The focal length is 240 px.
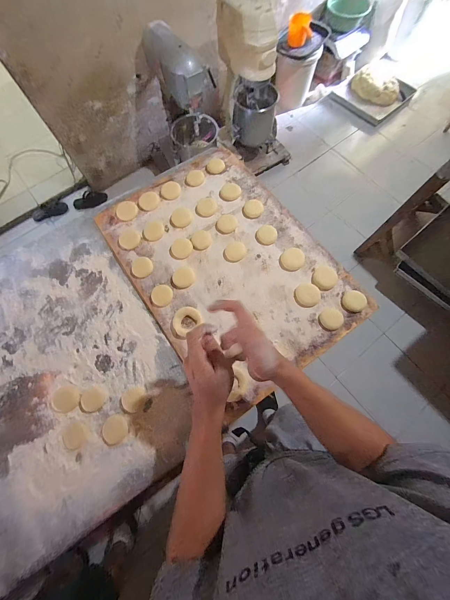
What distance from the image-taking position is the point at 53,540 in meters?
0.432

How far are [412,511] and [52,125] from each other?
78.76 inches

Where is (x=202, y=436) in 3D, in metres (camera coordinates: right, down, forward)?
(-0.034, 0.203, 0.363)

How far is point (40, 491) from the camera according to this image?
1.475 ft

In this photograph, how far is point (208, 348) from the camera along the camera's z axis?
14.08 inches

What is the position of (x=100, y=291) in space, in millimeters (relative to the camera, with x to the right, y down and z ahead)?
(-301, -21, 588)

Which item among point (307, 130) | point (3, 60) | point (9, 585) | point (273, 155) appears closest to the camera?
point (9, 585)

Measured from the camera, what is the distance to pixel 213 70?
1.614 m

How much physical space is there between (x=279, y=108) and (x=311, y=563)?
2.379 meters

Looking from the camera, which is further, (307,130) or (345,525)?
(307,130)

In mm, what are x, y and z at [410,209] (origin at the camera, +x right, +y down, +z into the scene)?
(948, -464, 1243)

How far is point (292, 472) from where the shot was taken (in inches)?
14.61

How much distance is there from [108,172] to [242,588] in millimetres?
2030

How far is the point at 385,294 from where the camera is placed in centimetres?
149.8

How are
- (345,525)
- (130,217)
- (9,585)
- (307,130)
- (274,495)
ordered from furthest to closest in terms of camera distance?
1. (307,130)
2. (130,217)
3. (9,585)
4. (274,495)
5. (345,525)

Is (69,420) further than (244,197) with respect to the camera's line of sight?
No

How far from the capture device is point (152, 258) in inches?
23.55

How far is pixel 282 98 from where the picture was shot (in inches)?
70.22

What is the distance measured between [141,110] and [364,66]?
173.4cm

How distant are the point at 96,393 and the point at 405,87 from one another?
2.789 meters

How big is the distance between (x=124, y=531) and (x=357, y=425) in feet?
4.240

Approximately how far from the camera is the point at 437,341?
1.411 metres
